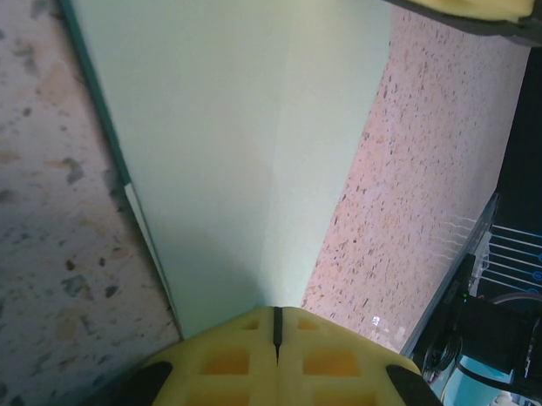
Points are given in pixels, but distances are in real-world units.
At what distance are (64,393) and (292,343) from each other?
1.59 inches

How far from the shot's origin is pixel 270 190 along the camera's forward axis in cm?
8.6

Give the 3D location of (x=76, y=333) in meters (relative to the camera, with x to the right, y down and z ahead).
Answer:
(-0.031, 0.021, 0.054)

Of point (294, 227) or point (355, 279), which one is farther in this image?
point (355, 279)

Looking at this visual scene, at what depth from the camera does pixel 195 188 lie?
2.63 inches

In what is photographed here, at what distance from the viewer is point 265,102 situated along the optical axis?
7.7cm

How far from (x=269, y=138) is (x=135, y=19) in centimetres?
3.9

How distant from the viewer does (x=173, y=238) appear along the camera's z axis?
0.065m

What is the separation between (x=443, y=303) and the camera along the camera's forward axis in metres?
0.333

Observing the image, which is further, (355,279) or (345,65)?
(355,279)

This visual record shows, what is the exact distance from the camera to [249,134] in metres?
0.075

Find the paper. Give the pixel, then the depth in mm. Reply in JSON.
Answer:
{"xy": [230, 149], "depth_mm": 72}

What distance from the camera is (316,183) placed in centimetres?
10.2

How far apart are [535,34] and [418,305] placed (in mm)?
233

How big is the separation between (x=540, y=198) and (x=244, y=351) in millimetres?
646

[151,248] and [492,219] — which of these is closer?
[151,248]

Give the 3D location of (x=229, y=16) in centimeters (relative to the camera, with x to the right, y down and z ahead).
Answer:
(-0.8, -3.5, 6.3)

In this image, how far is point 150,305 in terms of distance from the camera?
6.4 centimetres
